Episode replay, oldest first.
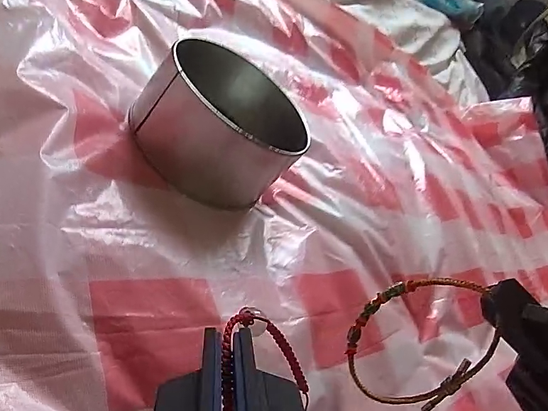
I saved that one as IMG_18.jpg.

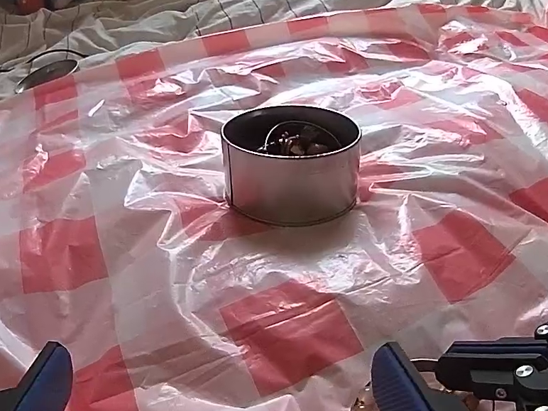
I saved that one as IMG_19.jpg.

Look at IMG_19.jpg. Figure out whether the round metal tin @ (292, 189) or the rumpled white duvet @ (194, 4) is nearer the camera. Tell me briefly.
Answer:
The closer one is the round metal tin.
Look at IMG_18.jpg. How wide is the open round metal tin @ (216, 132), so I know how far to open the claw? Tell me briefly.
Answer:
9.0 cm or so.
